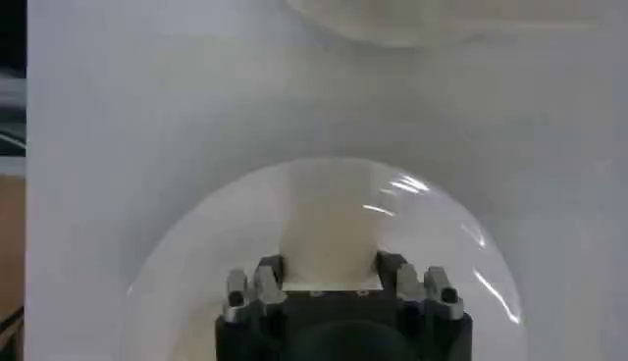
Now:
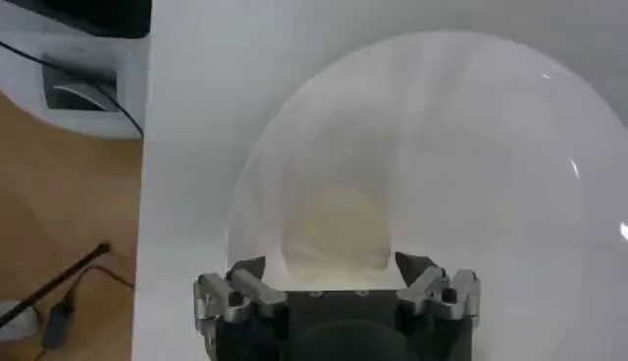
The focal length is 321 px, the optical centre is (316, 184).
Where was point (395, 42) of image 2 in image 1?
[270, 170]
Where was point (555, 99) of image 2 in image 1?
[430, 210]
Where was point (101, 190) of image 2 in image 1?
hidden
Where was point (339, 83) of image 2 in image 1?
[216, 212]
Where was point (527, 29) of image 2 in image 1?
[407, 137]
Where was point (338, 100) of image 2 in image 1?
[217, 227]
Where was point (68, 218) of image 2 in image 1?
[5, 261]
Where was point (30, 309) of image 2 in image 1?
out of view
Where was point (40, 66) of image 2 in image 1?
out of view
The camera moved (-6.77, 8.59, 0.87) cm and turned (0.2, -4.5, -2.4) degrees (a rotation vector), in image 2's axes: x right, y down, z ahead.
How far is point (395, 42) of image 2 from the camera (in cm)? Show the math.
Match in image 1: (270, 170)
Lens distortion: small
Without the rotation = (270, 170) rotated by (-0.2, 4.5, 2.4) degrees = (296, 170)
Parallax in y = 170 - 42 = 128 px
Pixels from centre = 170 - 184 = -14 px
Depth = (focal length * move down - pixels from centre * move ahead) / parallax = (321 * 8.59 - (-14) * 0.87) / 128 = (2757.39 - (-12.18)) / 128 = 2769.57 / 128 = 21.6 cm
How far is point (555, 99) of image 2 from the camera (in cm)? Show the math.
Match in image 1: (430, 210)
Lens distortion: small
Without the rotation = (430, 210) rotated by (-0.2, 4.5, 2.4) degrees = (458, 217)
Parallax in y = 217 - 99 = 118 px
Pixels from centre = 217 - 184 = 33 px
Depth = (focal length * move down - pixels from centre * move ahead) / parallax = (321 * 8.59 - 33 * 0.87) / 118 = (2757.39 - 28.71) / 118 = 2728.68 / 118 = 23.1 cm
